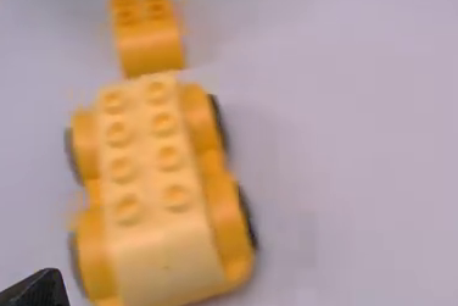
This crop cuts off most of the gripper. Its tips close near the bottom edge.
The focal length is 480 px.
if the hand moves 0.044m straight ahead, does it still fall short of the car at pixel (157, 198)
yes
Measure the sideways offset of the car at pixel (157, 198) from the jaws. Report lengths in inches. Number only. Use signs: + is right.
-1.9
